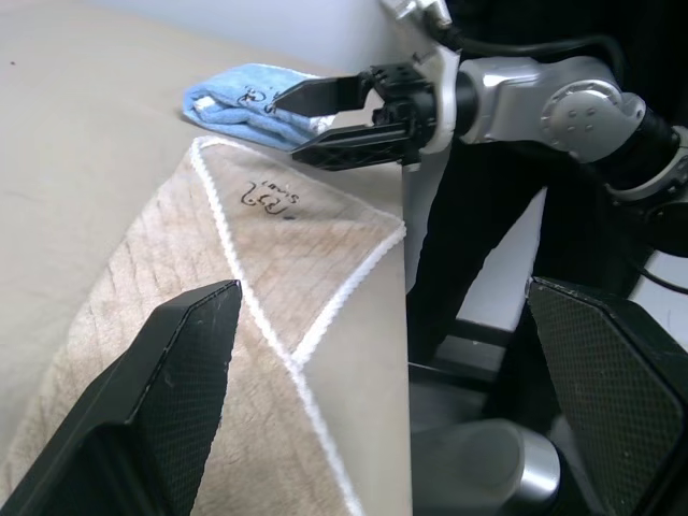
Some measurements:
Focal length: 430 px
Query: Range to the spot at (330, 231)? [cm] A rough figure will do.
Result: ~36 cm
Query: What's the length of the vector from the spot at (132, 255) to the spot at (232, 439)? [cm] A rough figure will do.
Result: ~15 cm
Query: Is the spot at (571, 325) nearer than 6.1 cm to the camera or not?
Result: No
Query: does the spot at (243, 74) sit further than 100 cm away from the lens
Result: No
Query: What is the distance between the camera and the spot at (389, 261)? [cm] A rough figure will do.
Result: ~35 cm
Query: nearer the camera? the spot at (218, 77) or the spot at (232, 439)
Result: The spot at (232, 439)
